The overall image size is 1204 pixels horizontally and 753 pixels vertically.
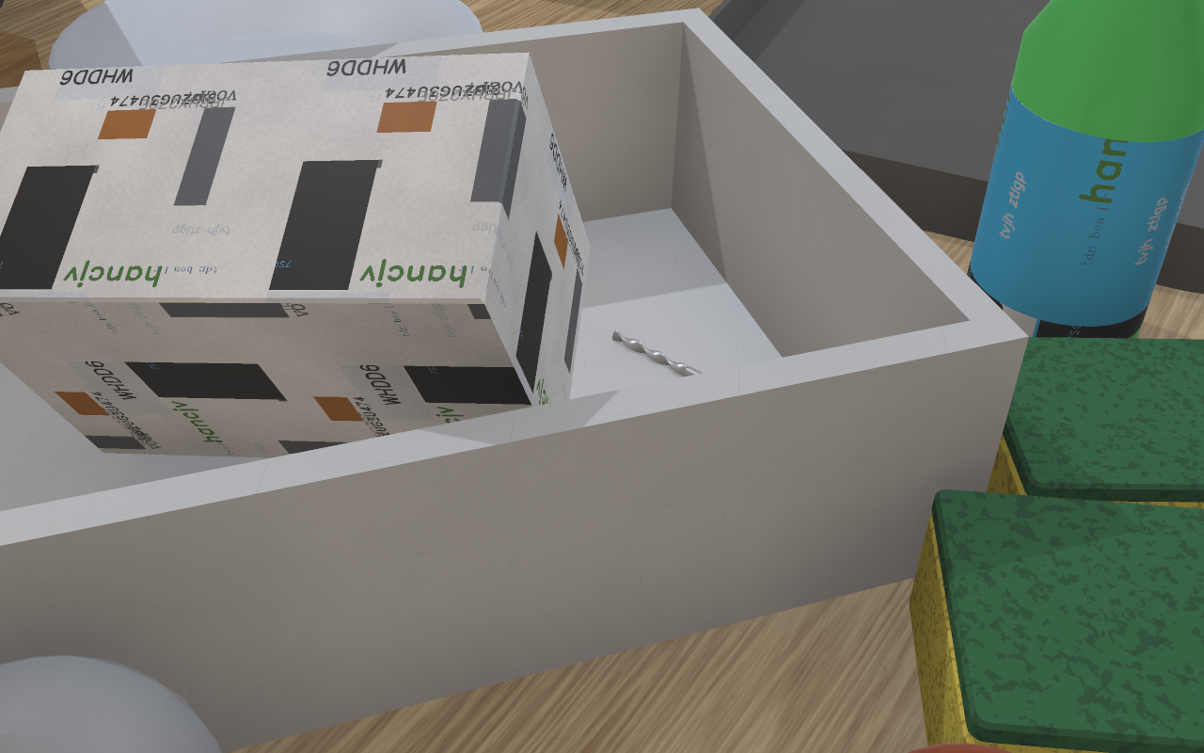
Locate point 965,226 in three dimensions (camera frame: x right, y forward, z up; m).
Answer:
(0.131, 0.480, 0.054)

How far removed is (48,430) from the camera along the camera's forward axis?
0.383m

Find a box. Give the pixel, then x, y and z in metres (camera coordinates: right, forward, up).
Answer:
(287, 250), at (-0.068, 0.286, 0.027)

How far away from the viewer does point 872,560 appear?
0.339 meters

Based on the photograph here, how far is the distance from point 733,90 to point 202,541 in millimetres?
231

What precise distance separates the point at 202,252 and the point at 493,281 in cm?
6.6

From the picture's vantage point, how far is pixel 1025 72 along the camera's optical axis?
0.377 metres

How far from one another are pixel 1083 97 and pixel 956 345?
102 millimetres

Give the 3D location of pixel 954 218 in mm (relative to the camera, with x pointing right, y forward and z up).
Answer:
(127, 480, 57)

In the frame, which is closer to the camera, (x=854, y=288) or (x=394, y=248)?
(x=394, y=248)

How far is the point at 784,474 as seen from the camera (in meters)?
0.308

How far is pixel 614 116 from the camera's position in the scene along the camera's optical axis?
459 mm

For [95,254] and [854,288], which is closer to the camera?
[95,254]

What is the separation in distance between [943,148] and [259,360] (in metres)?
0.326

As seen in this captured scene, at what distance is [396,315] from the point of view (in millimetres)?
280

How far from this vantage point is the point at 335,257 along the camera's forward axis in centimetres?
28.3

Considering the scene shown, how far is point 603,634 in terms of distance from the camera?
0.321 metres
